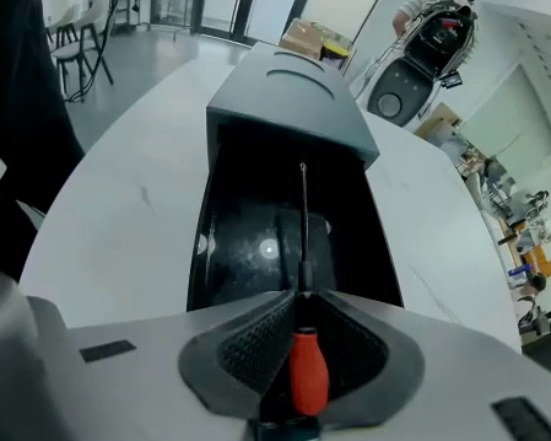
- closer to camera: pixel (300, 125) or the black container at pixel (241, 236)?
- Pixel (300, 125)
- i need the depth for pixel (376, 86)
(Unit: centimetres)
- 87.7 centimetres
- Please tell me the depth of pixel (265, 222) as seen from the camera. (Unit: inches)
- 6.9 inches
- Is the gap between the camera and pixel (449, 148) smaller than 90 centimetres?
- No
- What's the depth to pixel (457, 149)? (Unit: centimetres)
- 197.4 centimetres
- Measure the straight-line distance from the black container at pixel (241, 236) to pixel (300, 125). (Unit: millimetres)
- 106 millimetres
